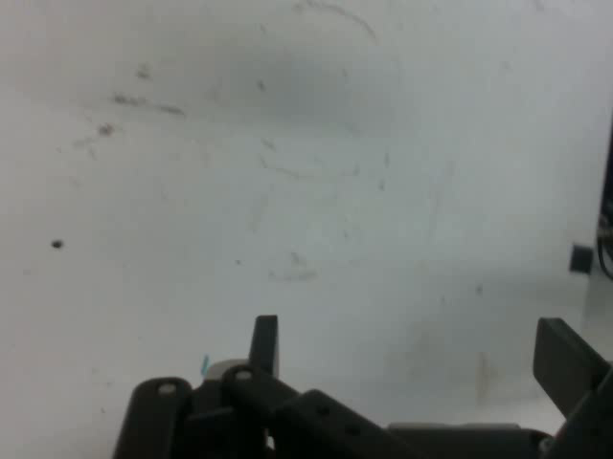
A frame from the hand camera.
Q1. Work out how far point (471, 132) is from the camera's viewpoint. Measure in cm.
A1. 37.9 centimetres

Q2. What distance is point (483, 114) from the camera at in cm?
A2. 37.8 centimetres

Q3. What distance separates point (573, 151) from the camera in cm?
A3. 37.9 centimetres

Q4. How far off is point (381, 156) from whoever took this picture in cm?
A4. 38.0 centimetres

